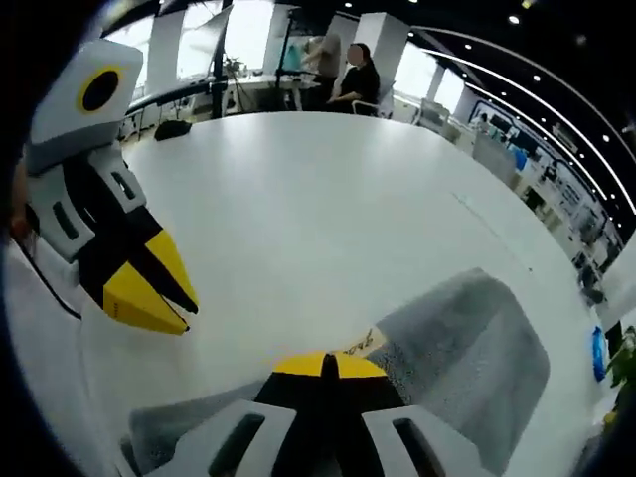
estimated depth of the tag near (360, 344) (cm) = 13.5
estimated depth of the towel near (467, 338) (cm) = 14.3
estimated depth of the point at (236, 246) (cm) = 17.0
estimated depth of the point at (486, 312) (cm) = 15.9
estimated depth of the point at (405, 121) (cm) = 225.6
